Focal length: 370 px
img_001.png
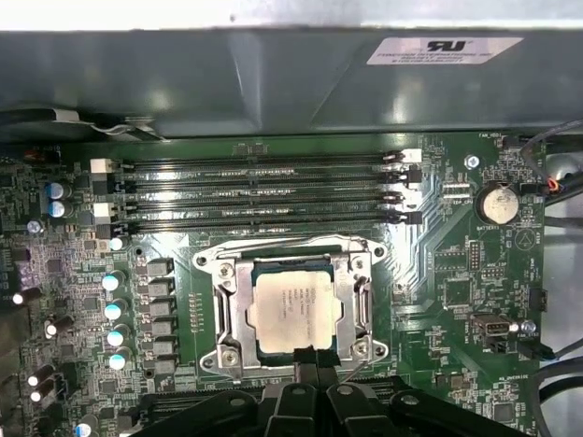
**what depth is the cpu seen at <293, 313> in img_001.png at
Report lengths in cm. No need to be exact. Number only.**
19

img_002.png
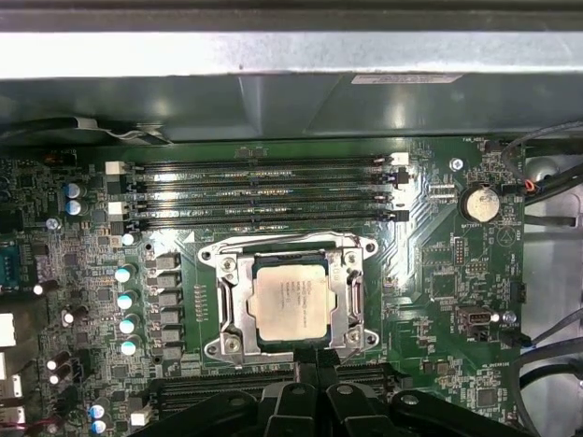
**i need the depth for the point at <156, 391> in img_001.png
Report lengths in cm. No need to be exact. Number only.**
20

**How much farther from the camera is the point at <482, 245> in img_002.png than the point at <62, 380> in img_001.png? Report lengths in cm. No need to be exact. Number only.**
4

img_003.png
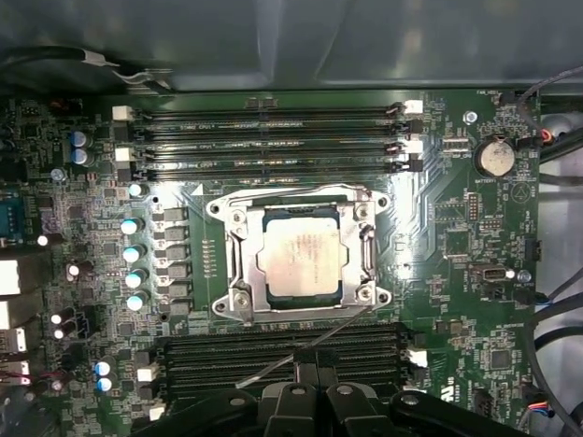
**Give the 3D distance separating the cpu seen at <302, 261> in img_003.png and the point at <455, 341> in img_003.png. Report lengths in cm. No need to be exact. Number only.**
11

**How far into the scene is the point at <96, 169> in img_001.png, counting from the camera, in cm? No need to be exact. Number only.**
17

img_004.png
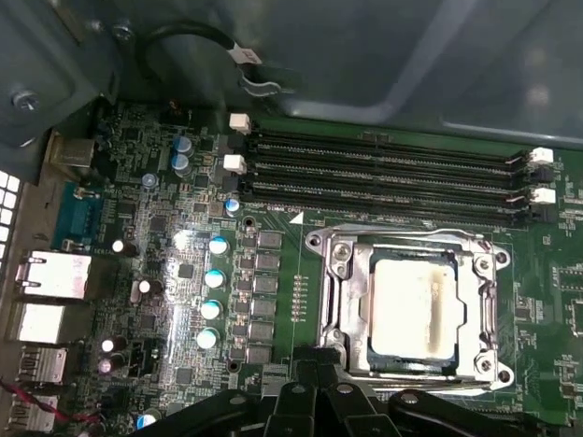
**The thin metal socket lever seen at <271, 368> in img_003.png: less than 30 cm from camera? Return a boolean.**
true

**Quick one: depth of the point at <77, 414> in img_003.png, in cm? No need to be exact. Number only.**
21

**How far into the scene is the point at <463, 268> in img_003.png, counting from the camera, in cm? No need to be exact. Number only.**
22

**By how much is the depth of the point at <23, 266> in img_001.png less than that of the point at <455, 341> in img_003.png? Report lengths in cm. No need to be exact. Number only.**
3

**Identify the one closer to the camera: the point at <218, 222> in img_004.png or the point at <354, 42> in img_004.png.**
point at <354, 42> in img_004.png

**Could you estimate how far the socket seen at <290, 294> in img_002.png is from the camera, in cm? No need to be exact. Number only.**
21

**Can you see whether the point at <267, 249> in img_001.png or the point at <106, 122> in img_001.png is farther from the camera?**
point at <267, 249> in img_001.png

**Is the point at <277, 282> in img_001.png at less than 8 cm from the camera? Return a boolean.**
false

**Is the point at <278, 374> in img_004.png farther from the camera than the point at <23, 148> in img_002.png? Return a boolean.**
false

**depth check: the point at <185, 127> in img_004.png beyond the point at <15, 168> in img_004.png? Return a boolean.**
true

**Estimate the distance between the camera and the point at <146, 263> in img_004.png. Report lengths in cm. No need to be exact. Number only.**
17

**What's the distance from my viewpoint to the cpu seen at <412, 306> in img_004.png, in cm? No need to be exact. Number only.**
17

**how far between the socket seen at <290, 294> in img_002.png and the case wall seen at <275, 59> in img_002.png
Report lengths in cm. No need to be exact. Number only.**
16

